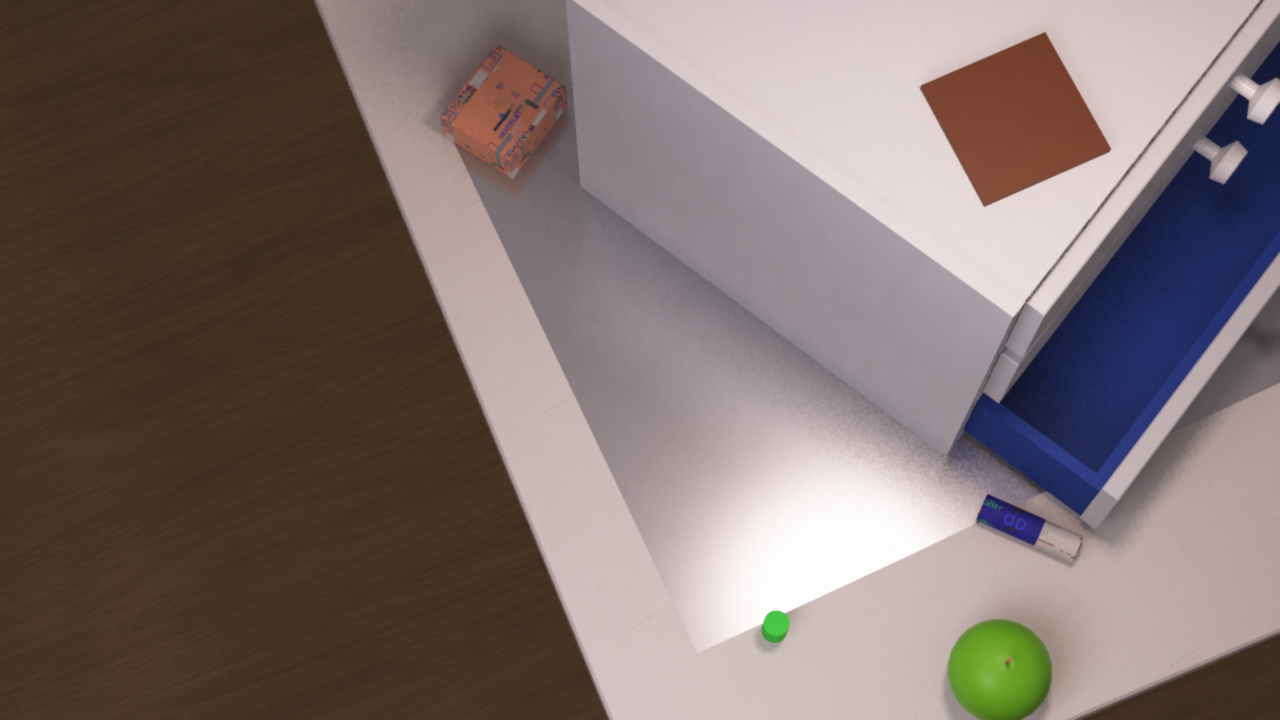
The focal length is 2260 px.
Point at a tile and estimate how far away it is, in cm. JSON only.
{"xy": [1015, 119], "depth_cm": 120.9}
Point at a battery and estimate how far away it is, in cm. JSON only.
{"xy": [1030, 528], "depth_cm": 141.5}
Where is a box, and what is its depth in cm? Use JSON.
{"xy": [504, 111], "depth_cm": 148.6}
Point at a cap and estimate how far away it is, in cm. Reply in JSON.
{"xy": [775, 626], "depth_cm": 139.1}
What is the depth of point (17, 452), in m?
2.25
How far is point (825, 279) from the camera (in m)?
1.33
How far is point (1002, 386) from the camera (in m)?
1.32
